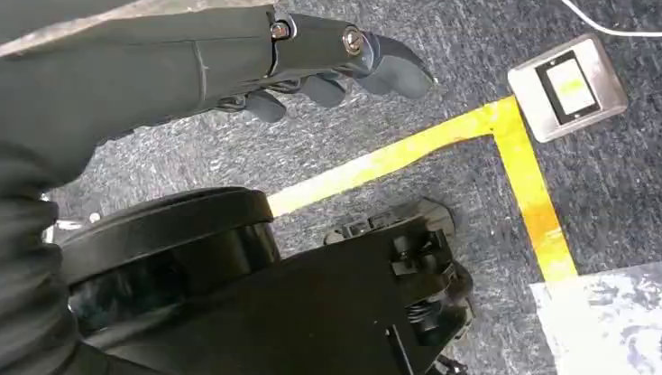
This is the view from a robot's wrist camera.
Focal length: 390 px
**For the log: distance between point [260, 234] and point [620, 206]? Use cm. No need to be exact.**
About 53 centimetres, straight-line.

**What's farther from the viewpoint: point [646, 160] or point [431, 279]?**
It would be point [646, 160].

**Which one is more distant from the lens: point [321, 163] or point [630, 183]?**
Point [321, 163] is more distant.

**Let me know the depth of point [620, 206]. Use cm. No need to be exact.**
Point [620, 206] sits about 52 centimetres away.

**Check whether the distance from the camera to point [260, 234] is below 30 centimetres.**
Yes

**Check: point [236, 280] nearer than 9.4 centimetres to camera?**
No

